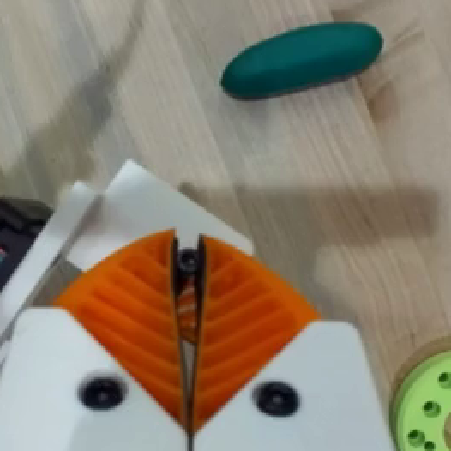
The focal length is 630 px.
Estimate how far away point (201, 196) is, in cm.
39.0
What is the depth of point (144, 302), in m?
0.146
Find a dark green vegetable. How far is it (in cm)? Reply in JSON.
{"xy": [316, 54], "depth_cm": 35.0}
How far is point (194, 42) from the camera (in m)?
0.386
